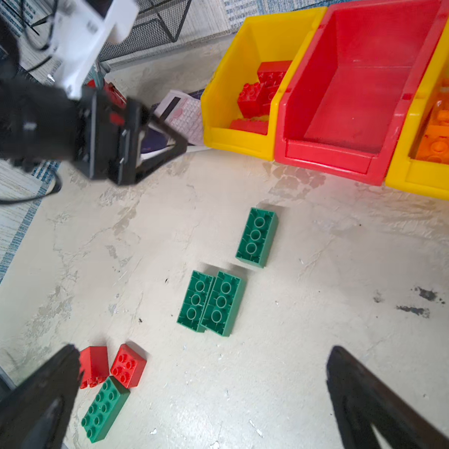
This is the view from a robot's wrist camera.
The yellow bin at (275, 36) sits, compared with the green brick at (103, 410), to the right in the photo.
In image terms, the vertical direction the yellow bin at (275, 36) must move to reach the green brick at (103, 410) is down.
